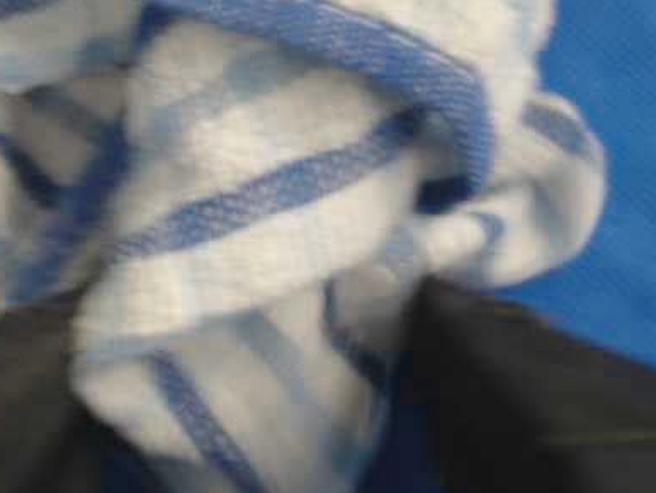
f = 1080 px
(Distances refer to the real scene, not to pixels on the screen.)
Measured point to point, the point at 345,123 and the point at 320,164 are 5 mm apart.
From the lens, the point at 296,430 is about 118 mm away.
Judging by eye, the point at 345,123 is 113 mm from the camera.
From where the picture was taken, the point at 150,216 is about 109 mm away.
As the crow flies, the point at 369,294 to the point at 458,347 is 21 mm.
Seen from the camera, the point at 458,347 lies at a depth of 107 mm.
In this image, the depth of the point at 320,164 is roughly 111 mm.
